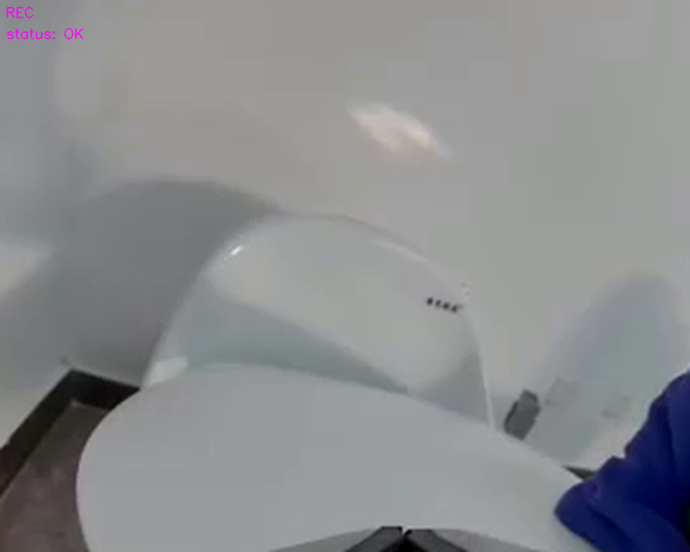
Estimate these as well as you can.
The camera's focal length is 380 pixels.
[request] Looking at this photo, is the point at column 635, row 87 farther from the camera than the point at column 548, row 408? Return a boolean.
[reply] false
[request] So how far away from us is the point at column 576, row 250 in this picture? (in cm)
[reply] 83.3 centimeters
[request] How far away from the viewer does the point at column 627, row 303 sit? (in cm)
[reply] 88.6 centimeters
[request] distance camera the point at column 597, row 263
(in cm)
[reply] 84.6 centimeters
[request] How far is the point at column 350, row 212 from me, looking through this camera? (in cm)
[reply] 78.5 centimeters
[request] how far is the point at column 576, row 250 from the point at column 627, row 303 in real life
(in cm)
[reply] 25.7 centimeters
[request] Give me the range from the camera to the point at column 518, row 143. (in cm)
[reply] 75.8 centimeters
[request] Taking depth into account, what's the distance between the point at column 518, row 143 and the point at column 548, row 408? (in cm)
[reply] 73.7 centimeters
